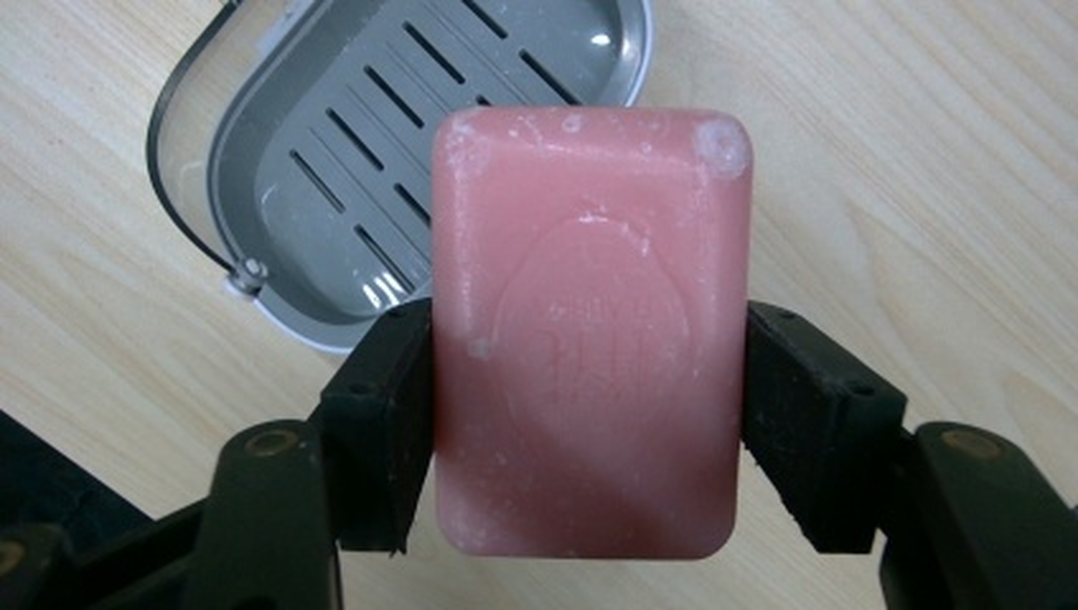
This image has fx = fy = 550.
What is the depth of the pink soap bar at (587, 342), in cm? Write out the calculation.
True span ≈ 6.9 cm
Edges: (582, 555), (593, 110)
Span in pixels = √((593 − 582)² + (555 − 110)²) = 445 px
Distance from the camera = focal length × true span ÷ span in pixels = 550 × 6.9 ÷ 445 = 8.5 cm
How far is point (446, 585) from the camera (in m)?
0.216
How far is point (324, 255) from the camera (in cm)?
15.5
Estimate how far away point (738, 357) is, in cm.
8.7
